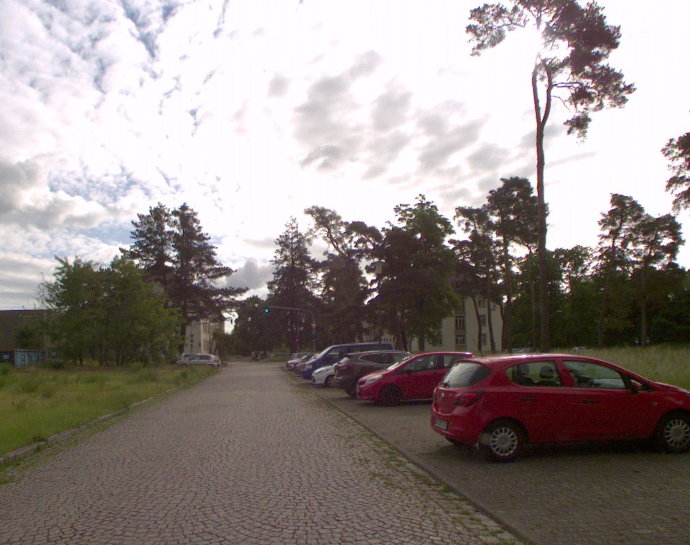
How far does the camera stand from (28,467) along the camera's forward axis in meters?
6.93

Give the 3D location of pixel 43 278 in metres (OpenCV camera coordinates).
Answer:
(-27.09, 0.35, 45.17)

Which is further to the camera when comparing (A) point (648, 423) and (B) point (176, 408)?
(B) point (176, 408)

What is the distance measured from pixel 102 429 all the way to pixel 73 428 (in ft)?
1.96

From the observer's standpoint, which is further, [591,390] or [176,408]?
[176,408]

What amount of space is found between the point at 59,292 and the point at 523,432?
4586 centimetres

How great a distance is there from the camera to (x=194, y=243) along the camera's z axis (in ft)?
218

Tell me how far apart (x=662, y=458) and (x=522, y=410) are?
6.14 ft

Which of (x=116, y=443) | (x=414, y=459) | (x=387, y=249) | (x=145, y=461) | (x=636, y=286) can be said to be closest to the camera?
(x=145, y=461)

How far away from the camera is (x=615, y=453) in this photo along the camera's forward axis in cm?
791

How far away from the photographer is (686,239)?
71.3 m

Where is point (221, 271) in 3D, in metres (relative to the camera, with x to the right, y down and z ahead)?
(-17.18, -0.07, 72.29)

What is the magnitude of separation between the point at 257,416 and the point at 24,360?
35.5m

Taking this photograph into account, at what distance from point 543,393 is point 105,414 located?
34.1 feet

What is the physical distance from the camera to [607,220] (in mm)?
77080

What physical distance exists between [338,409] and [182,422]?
470 cm

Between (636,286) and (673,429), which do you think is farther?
(636,286)

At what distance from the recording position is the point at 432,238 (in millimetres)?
62960

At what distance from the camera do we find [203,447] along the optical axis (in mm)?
8039

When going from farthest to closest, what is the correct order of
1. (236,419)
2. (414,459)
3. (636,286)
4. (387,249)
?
(636,286)
(387,249)
(236,419)
(414,459)

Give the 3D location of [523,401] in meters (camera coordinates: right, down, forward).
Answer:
(2.44, 1.79, 7.65)

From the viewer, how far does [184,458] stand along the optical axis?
7173mm

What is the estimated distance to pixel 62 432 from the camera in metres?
9.79
